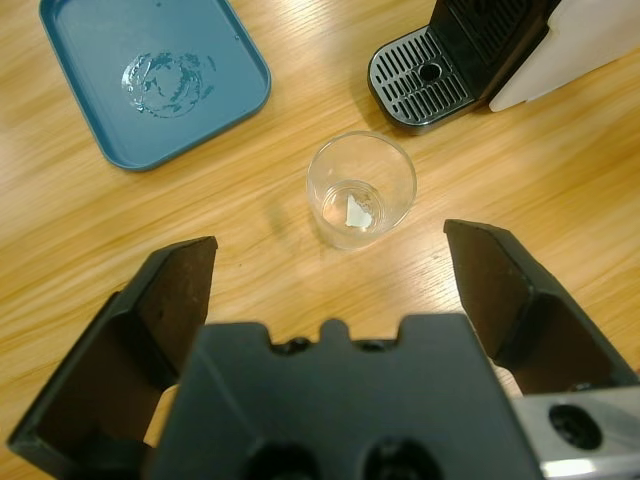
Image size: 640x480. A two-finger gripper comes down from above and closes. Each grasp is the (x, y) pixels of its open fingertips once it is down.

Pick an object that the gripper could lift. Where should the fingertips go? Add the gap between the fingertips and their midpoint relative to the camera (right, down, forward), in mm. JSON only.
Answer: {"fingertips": [[302, 172], [415, 214]], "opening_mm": 90, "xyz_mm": [24, -50, 223]}

